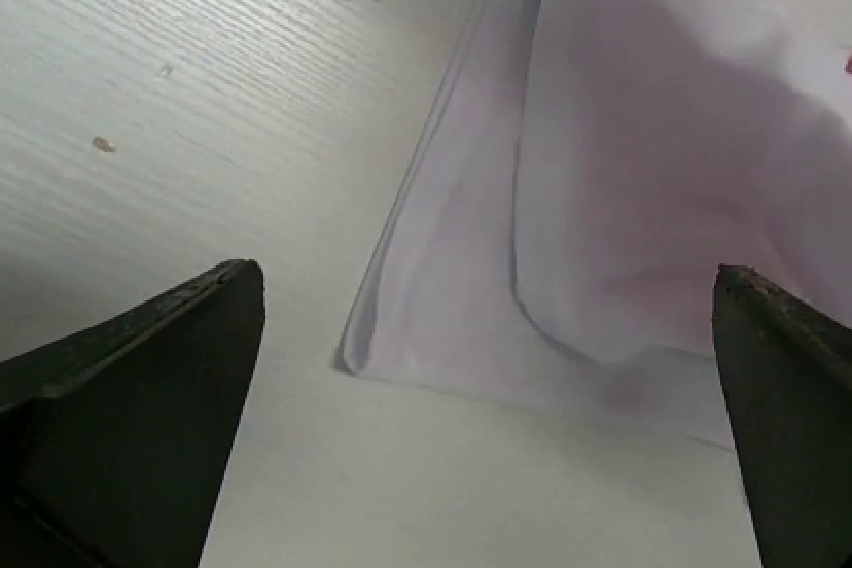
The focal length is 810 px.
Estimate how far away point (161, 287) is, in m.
0.259
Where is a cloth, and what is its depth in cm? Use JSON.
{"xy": [636, 132], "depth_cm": 36.0}
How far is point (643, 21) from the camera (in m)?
0.353
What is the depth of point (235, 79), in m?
0.262
